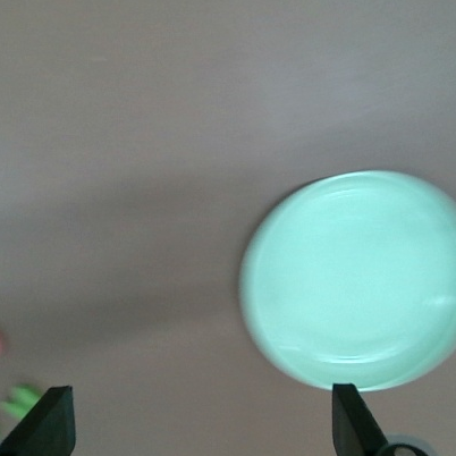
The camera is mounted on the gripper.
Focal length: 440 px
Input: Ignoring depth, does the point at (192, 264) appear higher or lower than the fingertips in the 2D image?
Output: higher
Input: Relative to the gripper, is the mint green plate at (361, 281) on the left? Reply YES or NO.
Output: NO
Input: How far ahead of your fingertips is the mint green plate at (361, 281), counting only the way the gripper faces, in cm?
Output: 23.1 cm
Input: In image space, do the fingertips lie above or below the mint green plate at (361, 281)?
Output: below
